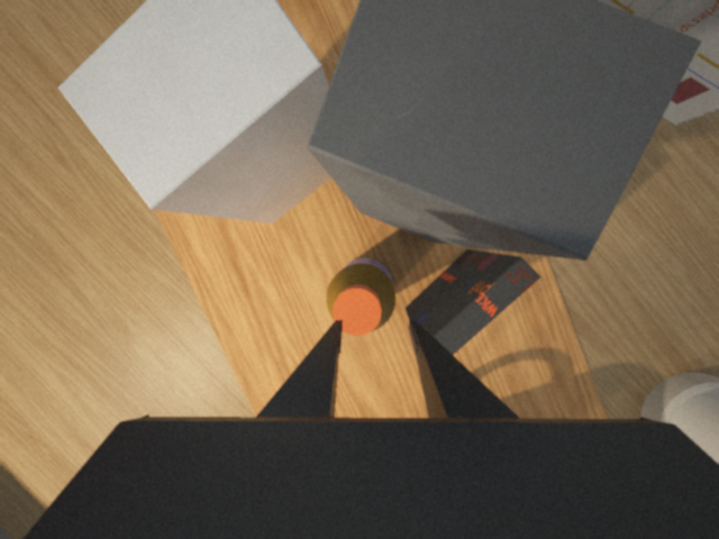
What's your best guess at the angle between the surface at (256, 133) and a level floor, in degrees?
About 90 degrees.
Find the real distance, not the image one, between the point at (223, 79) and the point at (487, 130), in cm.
About 11.8 centimeters.
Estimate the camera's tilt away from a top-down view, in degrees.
About 8 degrees.
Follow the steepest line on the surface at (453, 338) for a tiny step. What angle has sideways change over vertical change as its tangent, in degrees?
About 90 degrees.
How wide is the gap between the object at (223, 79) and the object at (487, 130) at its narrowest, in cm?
About 2.5 centimeters.
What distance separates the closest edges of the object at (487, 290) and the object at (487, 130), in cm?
About 2.7 centimeters.
